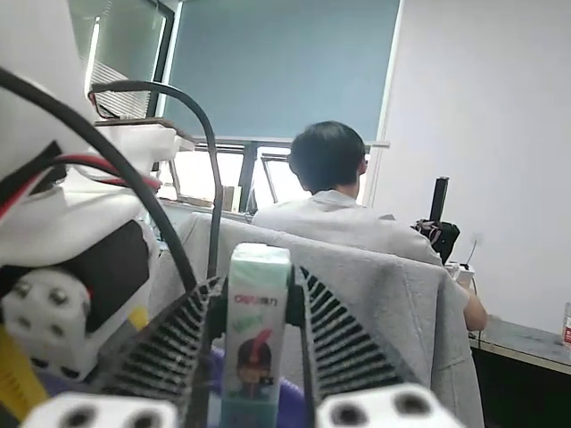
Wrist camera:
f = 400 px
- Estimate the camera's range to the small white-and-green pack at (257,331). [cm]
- 12.4 centimetres.
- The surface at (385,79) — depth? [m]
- 2.006 metres.
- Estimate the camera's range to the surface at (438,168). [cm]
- 178.1 centimetres.
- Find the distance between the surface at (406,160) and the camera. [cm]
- 186.9 centimetres.
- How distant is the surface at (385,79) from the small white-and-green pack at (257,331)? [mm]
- 2072 millimetres.
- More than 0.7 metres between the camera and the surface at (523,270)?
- Yes.
